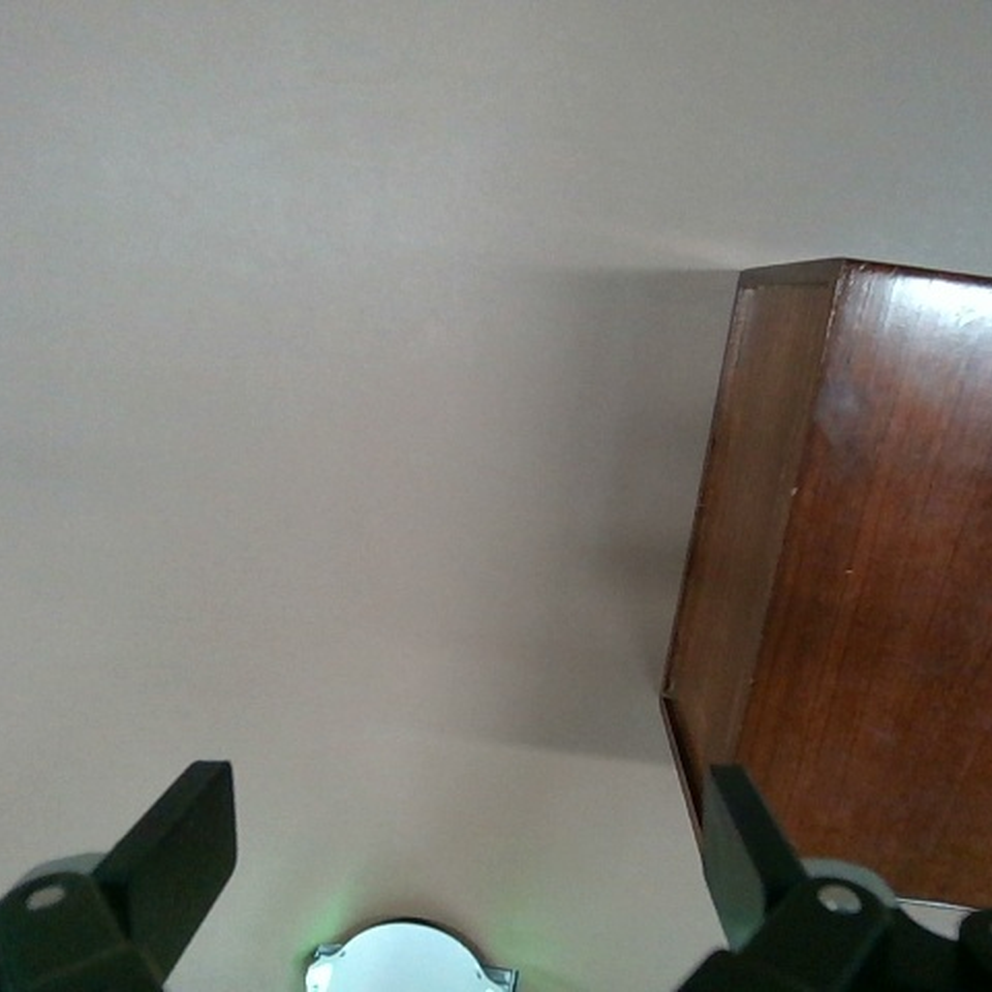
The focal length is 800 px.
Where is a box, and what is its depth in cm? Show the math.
Pixel: (947, 623)
Edges: (902, 894), (986, 279)
Apparent size = sqrt((986 - 902)^2 + (894 - 279)^2) = 621 px
Physical size: about 33.8 cm
Depth = focal length * physical size / apparent size = 800 * 33.8 / 621 = 43.5 cm
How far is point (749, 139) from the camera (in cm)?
55.3
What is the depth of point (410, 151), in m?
0.564
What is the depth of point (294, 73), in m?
0.553
